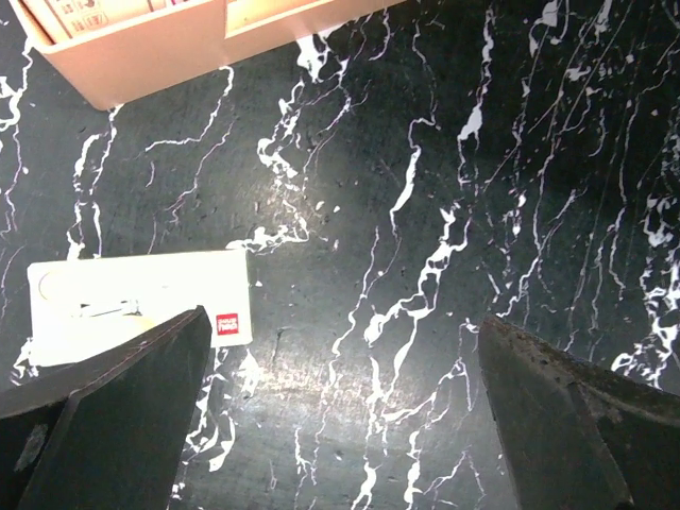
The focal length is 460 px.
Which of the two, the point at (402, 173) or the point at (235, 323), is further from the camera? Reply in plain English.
Looking at the point at (402, 173) and the point at (235, 323), the one further back is the point at (402, 173).
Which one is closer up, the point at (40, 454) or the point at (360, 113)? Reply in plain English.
The point at (40, 454) and the point at (360, 113) differ in depth, and the closer of them is the point at (40, 454).
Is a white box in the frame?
Yes.
